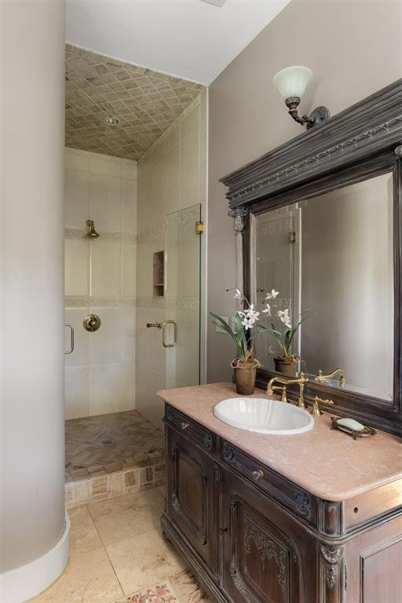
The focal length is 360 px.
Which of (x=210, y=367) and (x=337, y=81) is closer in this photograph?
(x=337, y=81)

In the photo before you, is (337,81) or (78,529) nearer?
(337,81)

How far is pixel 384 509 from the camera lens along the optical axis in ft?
3.25

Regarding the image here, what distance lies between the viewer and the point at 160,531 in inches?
81.2

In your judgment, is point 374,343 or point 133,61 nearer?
point 374,343

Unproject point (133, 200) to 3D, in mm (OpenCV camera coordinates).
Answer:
(-726, -1078, 3822)

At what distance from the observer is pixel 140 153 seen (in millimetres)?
3598

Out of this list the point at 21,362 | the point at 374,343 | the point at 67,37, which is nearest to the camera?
the point at 374,343

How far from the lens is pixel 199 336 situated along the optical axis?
257 cm

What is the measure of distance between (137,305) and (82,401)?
1.10m

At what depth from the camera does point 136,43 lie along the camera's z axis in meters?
2.12

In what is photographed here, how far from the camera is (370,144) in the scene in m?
1.28

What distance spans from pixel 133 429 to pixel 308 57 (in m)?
2.96

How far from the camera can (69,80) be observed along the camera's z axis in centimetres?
243

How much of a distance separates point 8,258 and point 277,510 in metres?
1.43

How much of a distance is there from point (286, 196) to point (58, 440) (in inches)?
64.6

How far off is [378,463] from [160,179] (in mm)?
2869

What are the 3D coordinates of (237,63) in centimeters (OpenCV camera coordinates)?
(23, -147, 222)

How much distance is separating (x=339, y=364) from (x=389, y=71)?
1.14m

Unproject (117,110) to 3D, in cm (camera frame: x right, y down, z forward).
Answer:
(-65, -148, 276)

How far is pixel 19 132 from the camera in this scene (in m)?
1.56

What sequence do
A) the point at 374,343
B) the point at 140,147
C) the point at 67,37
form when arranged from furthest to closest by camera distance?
the point at 140,147
the point at 67,37
the point at 374,343

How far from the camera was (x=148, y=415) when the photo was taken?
344 centimetres
